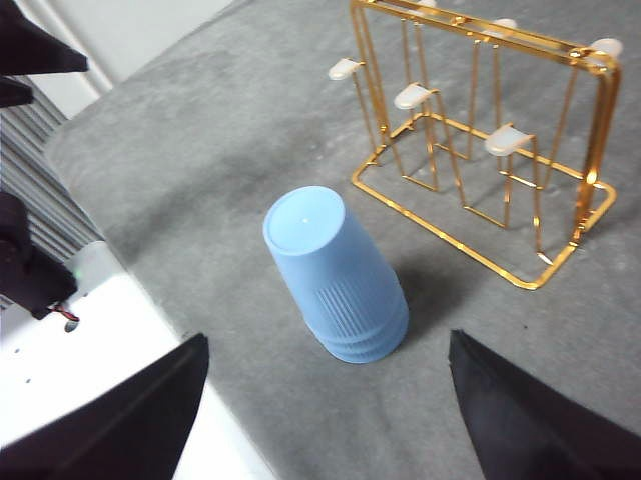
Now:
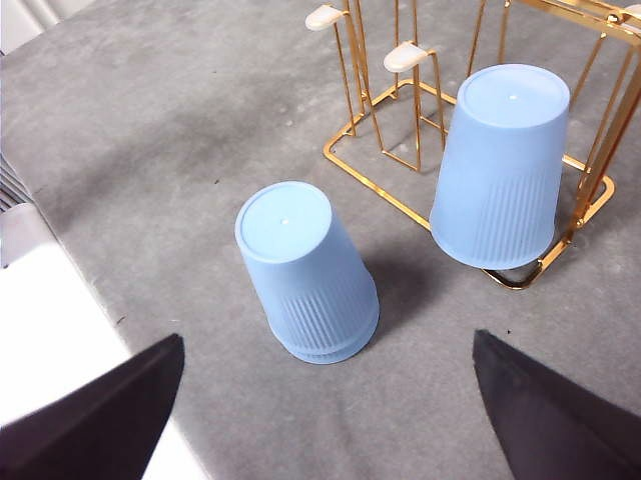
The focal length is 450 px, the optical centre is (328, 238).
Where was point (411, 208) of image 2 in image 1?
[431, 224]
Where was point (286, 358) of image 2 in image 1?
[329, 359]
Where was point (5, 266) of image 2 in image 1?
[84, 295]
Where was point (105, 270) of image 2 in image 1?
[169, 293]
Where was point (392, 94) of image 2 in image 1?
[409, 126]
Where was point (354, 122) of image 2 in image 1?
[376, 153]
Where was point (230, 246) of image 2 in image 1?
[275, 267]
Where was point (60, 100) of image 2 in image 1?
[122, 152]
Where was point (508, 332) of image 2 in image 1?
[525, 327]
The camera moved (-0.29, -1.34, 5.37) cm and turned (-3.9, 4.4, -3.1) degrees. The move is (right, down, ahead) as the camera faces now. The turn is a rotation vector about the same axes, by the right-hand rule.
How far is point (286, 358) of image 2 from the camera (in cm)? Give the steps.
Same point in image 1: (329, 359)
Lens distortion: small
Corrected for the turn = (329, 359) rotated by (3.9, -4.4, 3.1) degrees = (289, 326)
Disparity in y = 326 - 358 = -32 px
Pixels from centre = 326 - 238 = 88 px
Depth = (focal length * move down - pixels from centre * move ahead) / disparity = (450 * (-1.34) - 88 * 5.37) / (-32) = (-603 - 472.56) / (-32) = -1075.56 / (-32) = 33.6 cm
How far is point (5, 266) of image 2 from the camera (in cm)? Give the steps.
Same point in image 1: (84, 295)
Lens distortion: small
Corrected for the turn = (84, 295) rotated by (3.9, -4.4, 3.1) degrees = (37, 251)
Disparity in x = 37 - 5 = 32 px
Pixels from centre = 37 - 328 = -291 px
Depth = (focal length * move right - pixels from centre * move ahead) / disparity = (450 * (-0.29) - (-291) * 5.37) / 32 = (-130.5 - (-1562.67)) / 32 = 1432.17 / 32 = 44.8 cm
